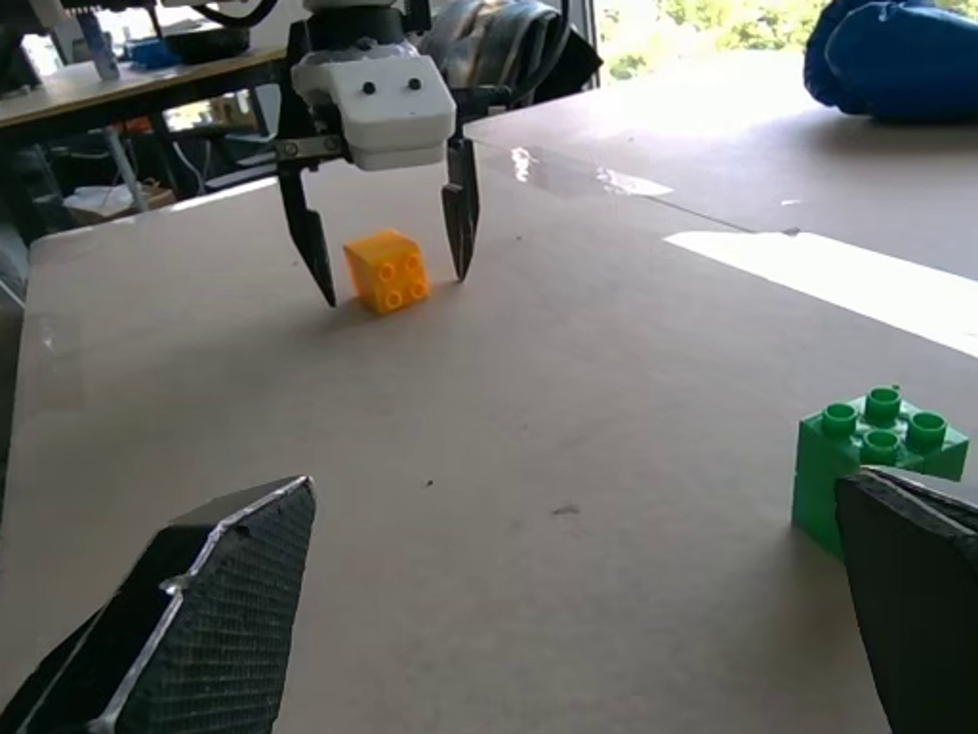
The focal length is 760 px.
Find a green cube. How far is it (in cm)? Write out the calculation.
Location: (874, 428)
Opposite edges: (793, 507), (936, 414)
Size in pixels = sqrt((936 - 793)^2 + (507 - 414)^2) = 171 px
Real size ≈ 4.6 cm
Distance from the camera = focal length * real size / size in pixels = 760 * 4.6 / 171 = 20.4 cm
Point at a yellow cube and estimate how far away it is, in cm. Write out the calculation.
Location: (386, 260)
Opposite edges: (377, 234), (399, 309)
Size in pixels = sqrt((399 - 377)^2 + (309 - 234)^2) = 78 px
Real size ≈ 4.2 cm
Distance from the camera = focal length * real size / size in pixels = 760 * 4.2 / 78 = 40.9 cm
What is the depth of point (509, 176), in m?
0.57
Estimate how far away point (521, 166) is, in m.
0.59
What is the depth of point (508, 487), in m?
0.26
